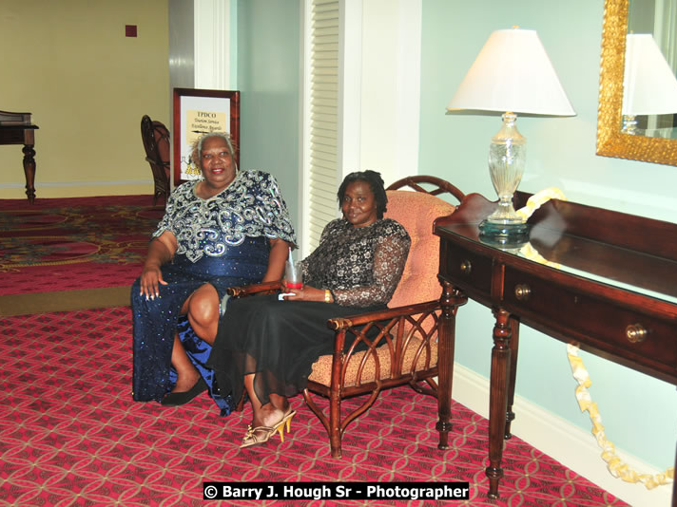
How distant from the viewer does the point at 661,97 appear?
9.04 ft

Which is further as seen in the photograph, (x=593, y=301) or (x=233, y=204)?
(x=233, y=204)

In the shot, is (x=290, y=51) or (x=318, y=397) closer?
(x=318, y=397)

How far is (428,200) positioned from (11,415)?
212 cm

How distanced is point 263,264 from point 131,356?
1.11 meters

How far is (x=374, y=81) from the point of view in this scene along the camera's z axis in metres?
4.17

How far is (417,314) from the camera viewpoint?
11.8ft

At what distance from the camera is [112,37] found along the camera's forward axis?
10.4m

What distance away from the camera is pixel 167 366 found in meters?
3.94

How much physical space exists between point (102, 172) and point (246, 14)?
17.9 ft

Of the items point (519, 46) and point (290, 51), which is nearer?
point (519, 46)

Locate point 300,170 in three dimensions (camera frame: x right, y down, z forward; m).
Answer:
(-0.22, -0.50, 4.97)

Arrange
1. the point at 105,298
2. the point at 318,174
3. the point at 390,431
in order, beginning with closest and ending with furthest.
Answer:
the point at 390,431, the point at 318,174, the point at 105,298

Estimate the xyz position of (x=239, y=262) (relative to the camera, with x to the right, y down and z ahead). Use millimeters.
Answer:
(-477, 43, 4015)

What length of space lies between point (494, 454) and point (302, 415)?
3.56ft

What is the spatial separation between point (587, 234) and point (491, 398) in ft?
2.27

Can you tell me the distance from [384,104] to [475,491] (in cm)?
198

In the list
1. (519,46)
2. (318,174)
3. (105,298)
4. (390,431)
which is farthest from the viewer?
(105,298)

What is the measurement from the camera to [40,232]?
26.7ft

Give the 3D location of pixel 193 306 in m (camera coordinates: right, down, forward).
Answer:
(-0.65, 0.24, 3.78)

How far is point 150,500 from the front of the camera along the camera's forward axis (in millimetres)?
3062

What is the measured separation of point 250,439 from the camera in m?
3.49

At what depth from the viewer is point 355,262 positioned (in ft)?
11.9
